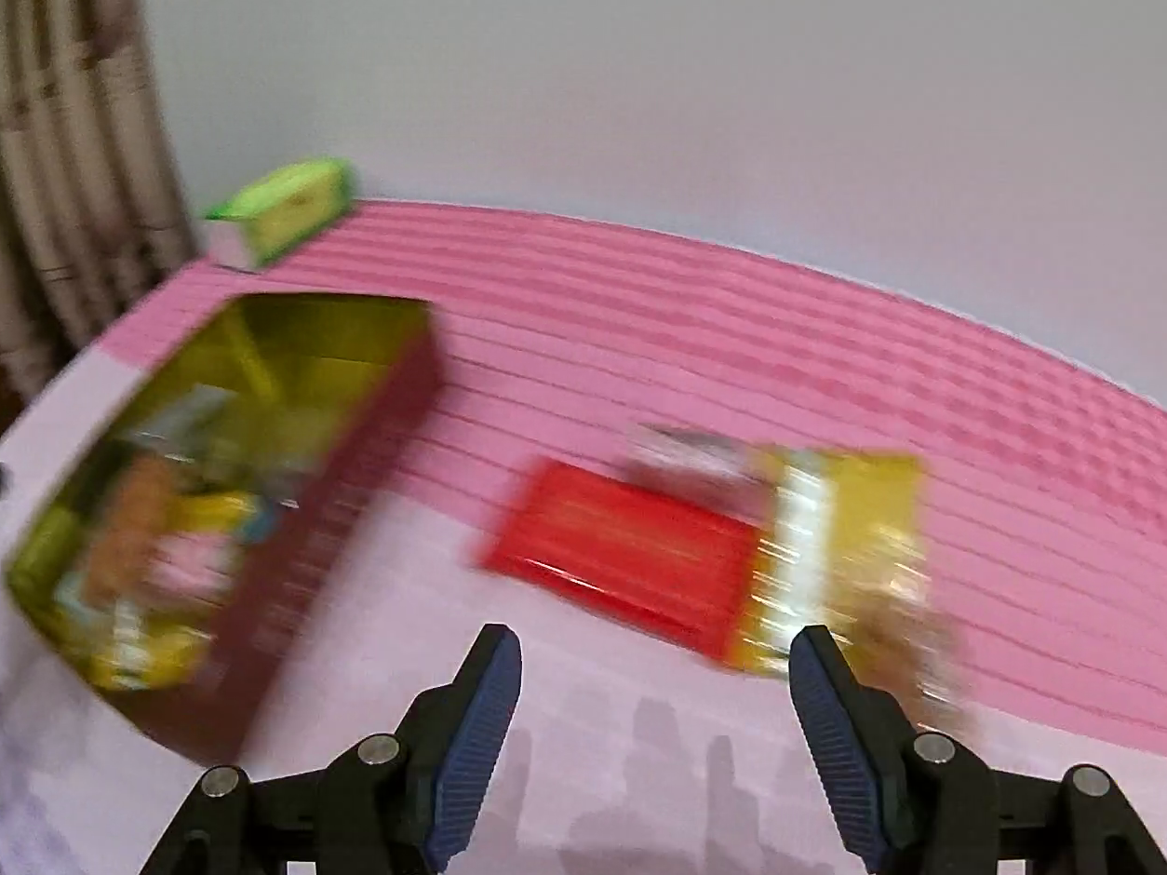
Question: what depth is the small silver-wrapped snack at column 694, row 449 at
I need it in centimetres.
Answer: roughly 22.2 centimetres

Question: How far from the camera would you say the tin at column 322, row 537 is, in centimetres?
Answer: roughly 19.4 centimetres

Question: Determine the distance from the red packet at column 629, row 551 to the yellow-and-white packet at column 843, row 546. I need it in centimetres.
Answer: roughly 8.0 centimetres

